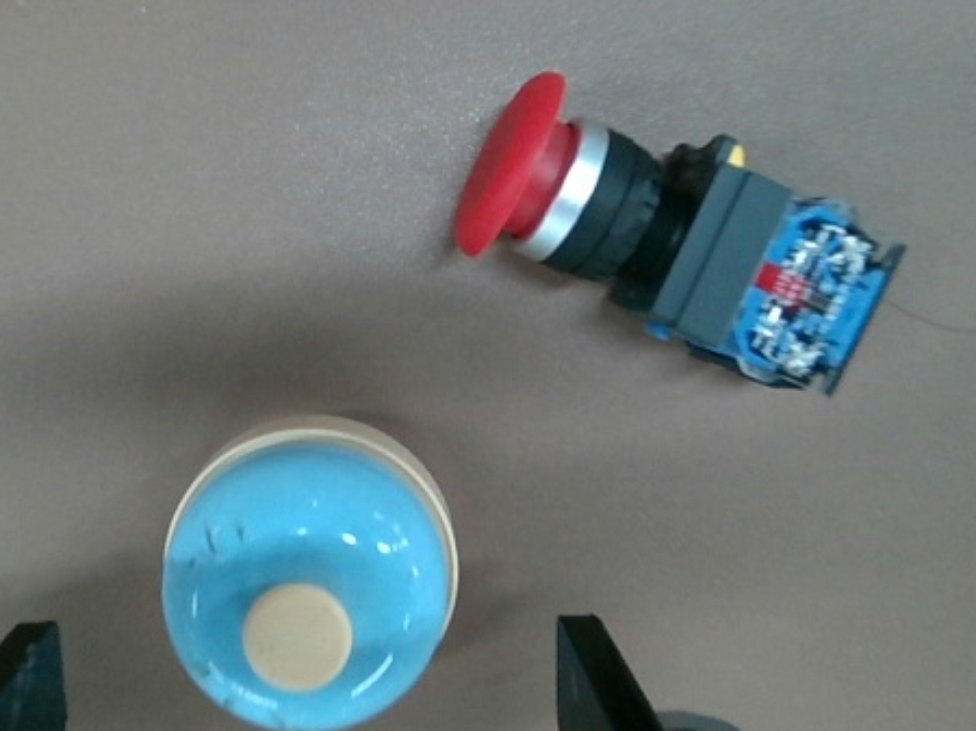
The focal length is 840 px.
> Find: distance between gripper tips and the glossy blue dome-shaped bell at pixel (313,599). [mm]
15 millimetres, roughly.
